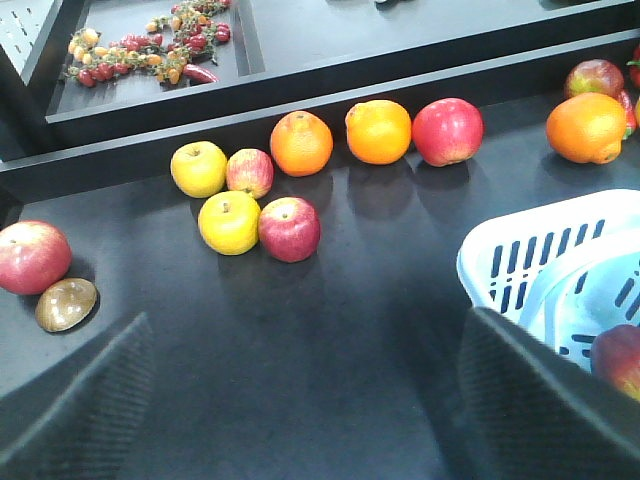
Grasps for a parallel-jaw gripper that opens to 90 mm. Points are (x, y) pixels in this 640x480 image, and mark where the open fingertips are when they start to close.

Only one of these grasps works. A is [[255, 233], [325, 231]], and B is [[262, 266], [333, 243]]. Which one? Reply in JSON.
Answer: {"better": "A", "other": "slips"}

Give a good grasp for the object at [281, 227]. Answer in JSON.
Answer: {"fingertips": [[254, 240], [325, 224]]}

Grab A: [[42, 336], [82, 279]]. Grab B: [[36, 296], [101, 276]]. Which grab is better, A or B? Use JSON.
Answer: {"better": "A", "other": "slips"}

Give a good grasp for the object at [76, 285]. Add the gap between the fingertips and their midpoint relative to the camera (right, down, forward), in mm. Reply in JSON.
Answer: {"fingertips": [[37, 333], [97, 281]], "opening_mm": 87, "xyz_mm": [-294, 109, 612]}

